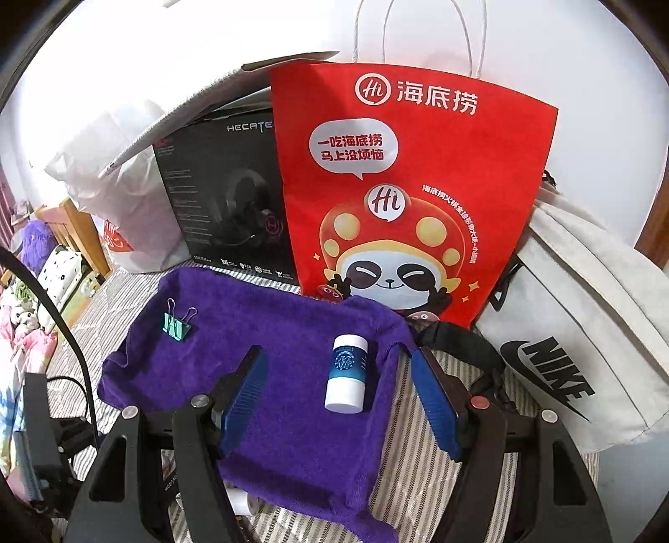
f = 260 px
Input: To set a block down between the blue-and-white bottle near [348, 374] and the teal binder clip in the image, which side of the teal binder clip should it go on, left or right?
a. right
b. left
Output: a
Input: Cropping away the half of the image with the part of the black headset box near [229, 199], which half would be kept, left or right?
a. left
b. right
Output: b
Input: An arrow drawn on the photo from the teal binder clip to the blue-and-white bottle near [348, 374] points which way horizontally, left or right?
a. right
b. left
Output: a
